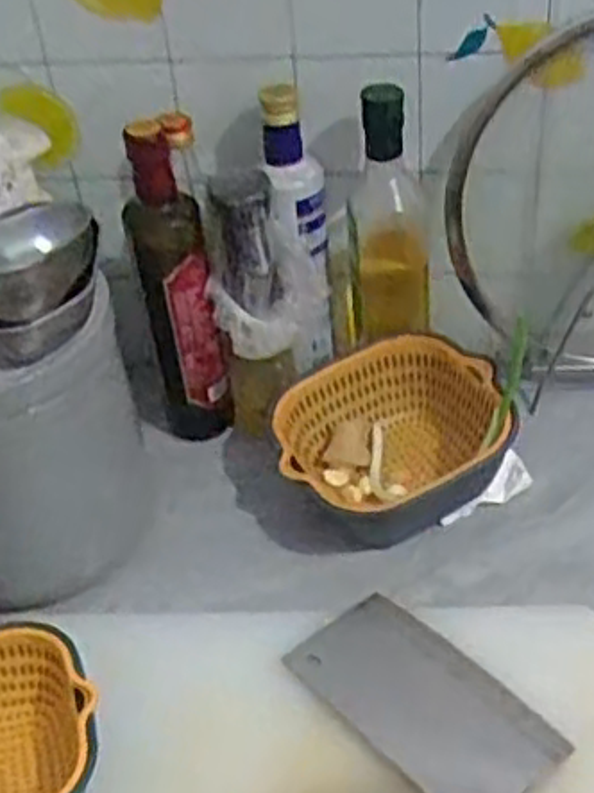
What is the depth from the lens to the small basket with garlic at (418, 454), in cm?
84.2
